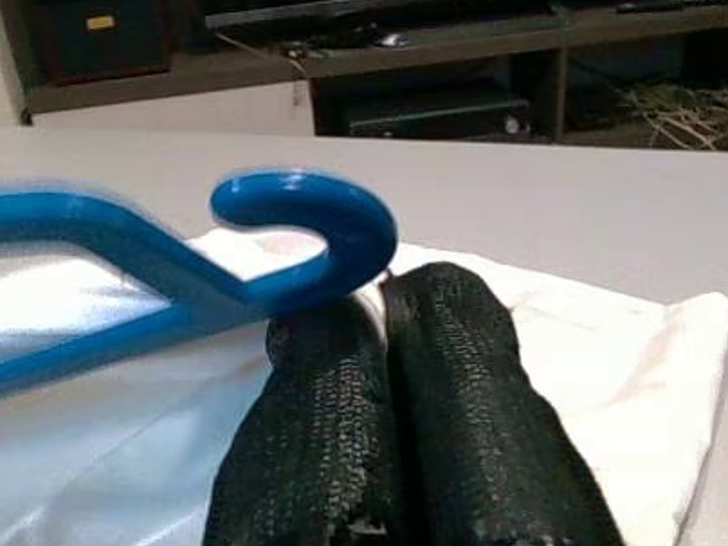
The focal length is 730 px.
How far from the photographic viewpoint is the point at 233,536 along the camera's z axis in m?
0.062

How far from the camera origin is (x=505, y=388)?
6.9 centimetres

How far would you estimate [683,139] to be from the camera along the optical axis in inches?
57.55

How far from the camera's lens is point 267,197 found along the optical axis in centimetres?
7.0

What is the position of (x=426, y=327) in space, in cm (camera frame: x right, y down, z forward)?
(0.7, 0.6, 8.3)

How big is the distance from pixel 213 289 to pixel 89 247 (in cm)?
1.6

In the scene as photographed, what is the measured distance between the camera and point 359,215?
76mm

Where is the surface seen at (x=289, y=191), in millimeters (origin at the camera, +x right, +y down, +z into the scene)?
(-7, -8, 71)

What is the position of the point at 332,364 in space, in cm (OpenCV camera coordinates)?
(-0.3, 0.9, 7.5)

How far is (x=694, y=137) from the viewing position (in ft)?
4.773

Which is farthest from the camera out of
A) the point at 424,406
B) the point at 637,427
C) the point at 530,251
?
the point at 530,251

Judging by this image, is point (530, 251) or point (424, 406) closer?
point (424, 406)

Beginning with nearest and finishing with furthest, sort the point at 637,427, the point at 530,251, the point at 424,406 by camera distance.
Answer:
the point at 424,406 < the point at 637,427 < the point at 530,251

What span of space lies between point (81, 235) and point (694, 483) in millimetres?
276

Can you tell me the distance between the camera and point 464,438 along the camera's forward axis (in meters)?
0.064

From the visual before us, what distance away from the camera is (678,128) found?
1449mm

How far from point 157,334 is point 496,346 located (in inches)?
1.67

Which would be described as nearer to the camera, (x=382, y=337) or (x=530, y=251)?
(x=382, y=337)

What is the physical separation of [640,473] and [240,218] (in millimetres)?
262

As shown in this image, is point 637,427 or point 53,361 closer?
point 53,361

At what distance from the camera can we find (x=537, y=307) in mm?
399
